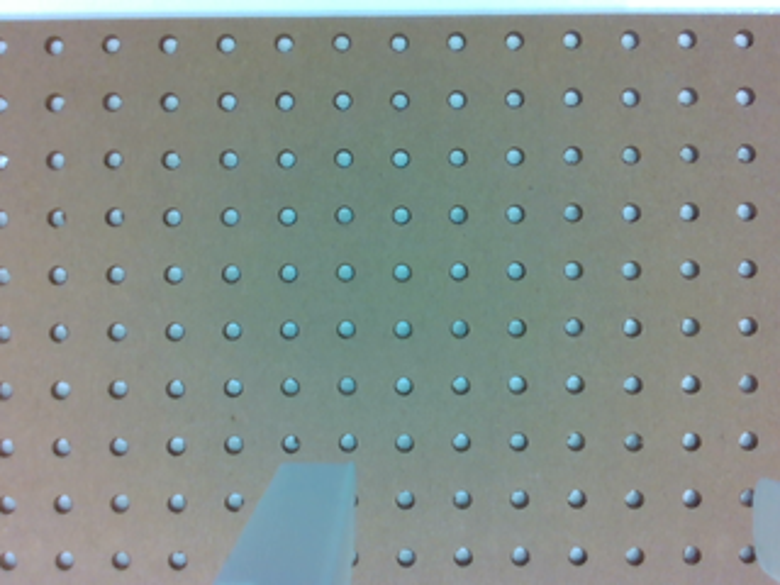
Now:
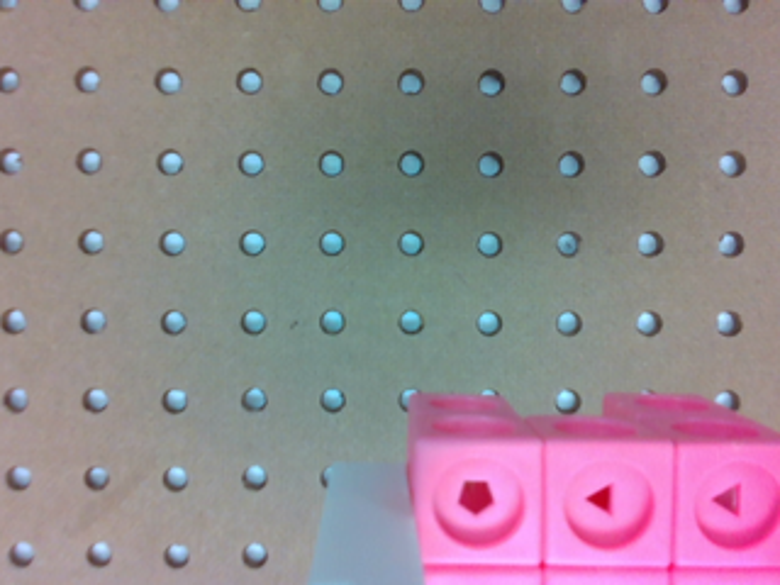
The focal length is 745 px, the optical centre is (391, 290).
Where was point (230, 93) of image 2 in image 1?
out of view
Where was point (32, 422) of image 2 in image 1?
out of view
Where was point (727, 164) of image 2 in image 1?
out of view
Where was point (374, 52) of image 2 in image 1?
[93, 541]
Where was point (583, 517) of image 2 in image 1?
out of view
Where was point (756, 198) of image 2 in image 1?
out of view
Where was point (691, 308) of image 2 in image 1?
out of view
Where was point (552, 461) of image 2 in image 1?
out of view
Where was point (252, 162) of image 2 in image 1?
out of view
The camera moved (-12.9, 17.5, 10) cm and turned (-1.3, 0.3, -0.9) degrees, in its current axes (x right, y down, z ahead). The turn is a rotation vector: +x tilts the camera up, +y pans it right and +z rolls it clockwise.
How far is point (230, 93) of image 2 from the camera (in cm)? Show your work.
Same point in image 1: out of view, so can't triangulate
Depth ≈ 23.5 cm
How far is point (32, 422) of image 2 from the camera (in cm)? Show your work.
Same point in image 1: out of view, so can't triangulate
Depth ≈ 24.1 cm
